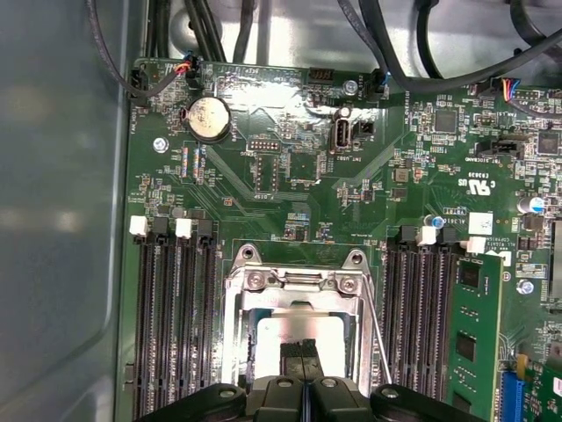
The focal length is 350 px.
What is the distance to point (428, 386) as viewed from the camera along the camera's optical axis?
17.8 centimetres

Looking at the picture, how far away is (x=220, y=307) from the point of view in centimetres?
17.4

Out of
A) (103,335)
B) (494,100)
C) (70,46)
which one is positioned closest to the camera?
(70,46)

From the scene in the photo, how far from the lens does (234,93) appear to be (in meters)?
0.176

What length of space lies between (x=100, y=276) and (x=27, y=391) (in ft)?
0.180

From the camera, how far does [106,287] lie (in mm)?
165

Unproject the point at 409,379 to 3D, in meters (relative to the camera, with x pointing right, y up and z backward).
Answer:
(0.067, -0.085, -0.178)

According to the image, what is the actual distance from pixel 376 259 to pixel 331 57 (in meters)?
0.113

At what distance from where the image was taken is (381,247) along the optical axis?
0.180 meters

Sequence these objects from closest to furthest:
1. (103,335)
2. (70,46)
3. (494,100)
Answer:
(70,46)
(103,335)
(494,100)

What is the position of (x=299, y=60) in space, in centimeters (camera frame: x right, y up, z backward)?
(1.1, 8.5, -19.1)

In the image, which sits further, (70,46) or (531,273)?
(531,273)

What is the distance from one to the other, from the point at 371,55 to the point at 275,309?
0.147 metres

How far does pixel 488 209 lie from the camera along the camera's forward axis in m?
0.184

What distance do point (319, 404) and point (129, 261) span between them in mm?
117

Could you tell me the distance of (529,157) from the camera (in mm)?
185

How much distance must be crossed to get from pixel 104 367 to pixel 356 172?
15.6 cm

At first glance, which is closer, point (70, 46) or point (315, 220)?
point (70, 46)

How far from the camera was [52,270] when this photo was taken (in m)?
0.121

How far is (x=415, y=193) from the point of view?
0.596 ft

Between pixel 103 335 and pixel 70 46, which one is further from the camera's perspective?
pixel 103 335

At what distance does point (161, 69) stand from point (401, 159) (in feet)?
0.430

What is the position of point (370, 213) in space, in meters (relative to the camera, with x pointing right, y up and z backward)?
(0.047, 0.001, -0.180)
